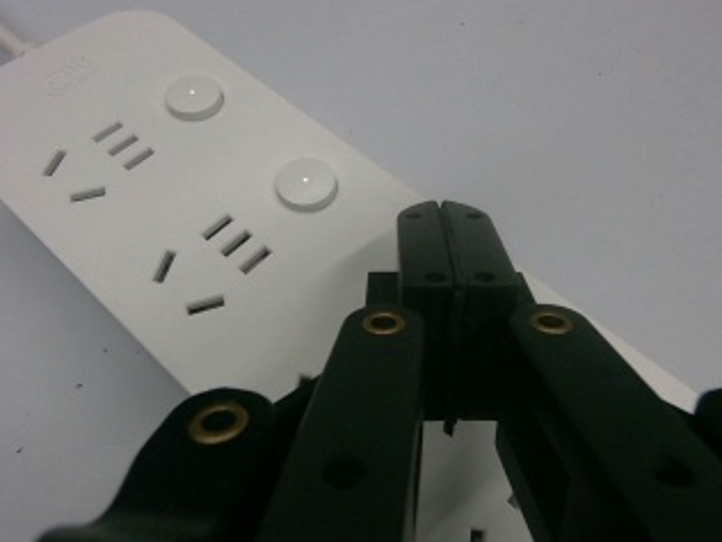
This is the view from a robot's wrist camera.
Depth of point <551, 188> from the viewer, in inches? 6.2in
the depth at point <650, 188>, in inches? 6.2in
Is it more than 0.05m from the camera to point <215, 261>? Yes
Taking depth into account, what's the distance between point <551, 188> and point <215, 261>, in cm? 10.9cm
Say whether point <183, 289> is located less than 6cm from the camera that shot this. No
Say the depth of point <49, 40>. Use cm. 19.5cm
